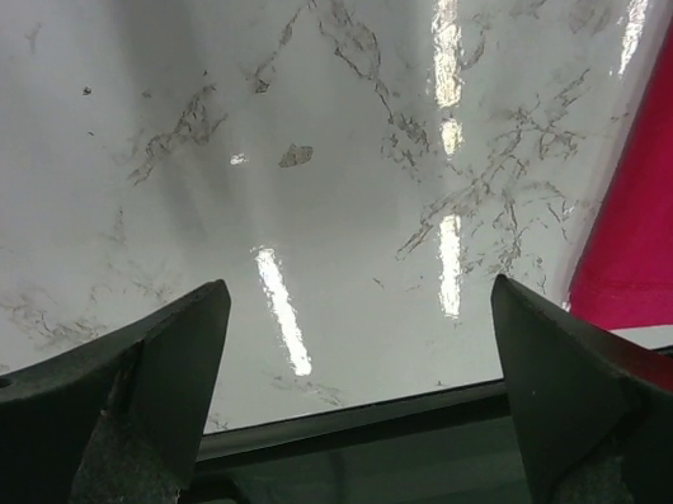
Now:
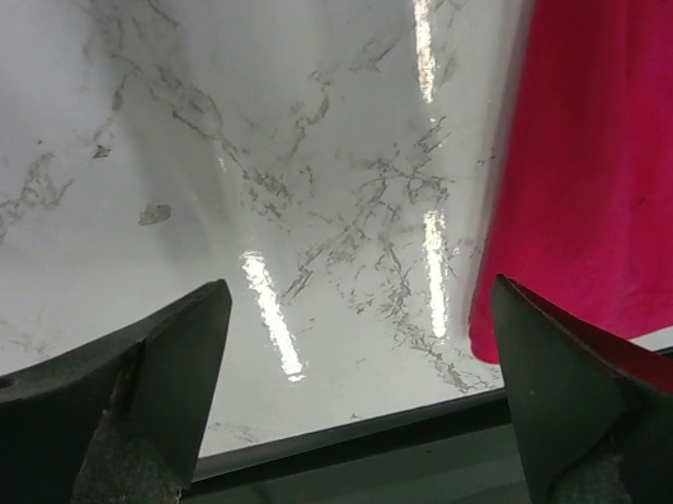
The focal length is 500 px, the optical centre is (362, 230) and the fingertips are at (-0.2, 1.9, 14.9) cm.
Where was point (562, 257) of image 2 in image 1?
out of view
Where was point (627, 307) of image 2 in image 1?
out of view
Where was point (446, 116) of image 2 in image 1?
[590, 68]
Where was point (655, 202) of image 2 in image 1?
out of view
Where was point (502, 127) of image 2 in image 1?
[641, 83]
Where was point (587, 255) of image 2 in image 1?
out of view
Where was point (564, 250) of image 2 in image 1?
out of view
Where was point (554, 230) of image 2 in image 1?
out of view
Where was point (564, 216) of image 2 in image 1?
out of view
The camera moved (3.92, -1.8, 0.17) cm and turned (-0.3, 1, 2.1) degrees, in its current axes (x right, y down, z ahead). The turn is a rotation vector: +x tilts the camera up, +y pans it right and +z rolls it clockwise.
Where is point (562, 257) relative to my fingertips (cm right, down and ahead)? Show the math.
Same point in image 1: out of view, so can't triangulate
Depth ≈ 17.4 cm
Right of the camera = (x − centre x) × depth / focal length = (562 − 362) × 17.4 / 500 = 7.0 cm
Down from the camera = (y − centre y) × depth / focal length = (257 − 230) × 17.4 / 500 = 0.9 cm
From the fingertips = (right, down, depth) − fingertips = (7.0, 0.9, 17.4) − (-0.2, 1.9, 14.9) = (7.2, -1.0, 2.5) cm
Between the fingers? no
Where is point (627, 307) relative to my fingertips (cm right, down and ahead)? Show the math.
Same point in image 1: out of view, so can't triangulate
Depth ≈ 20.1 cm
Right of the camera = (x − centre x) × depth / focal length = (627 − 362) × 20.1 / 500 = 10.7 cm
Down from the camera = (y − centre y) × depth / focal length = (307 − 230) × 20.1 / 500 = 3.1 cm
From the fingertips = (right, down, depth) − fingertips = (10.7, 3.1, 20.1) − (-0.2, 1.9, 14.9) = (10.9, 1.2, 5.2) cm
Between the fingers? no
